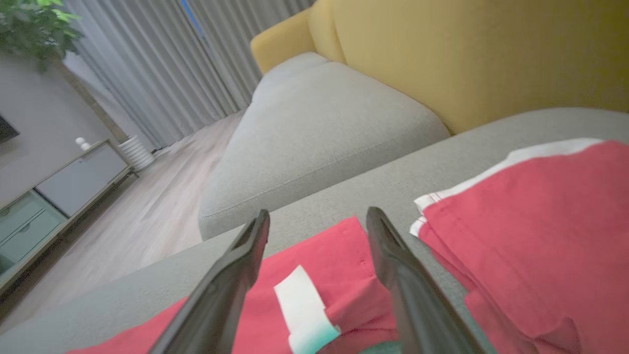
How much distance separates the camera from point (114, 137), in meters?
2.769
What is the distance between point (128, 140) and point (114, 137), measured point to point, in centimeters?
21.3
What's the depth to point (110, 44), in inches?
110.1
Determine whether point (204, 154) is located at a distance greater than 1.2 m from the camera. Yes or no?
yes
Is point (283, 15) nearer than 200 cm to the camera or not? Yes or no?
no
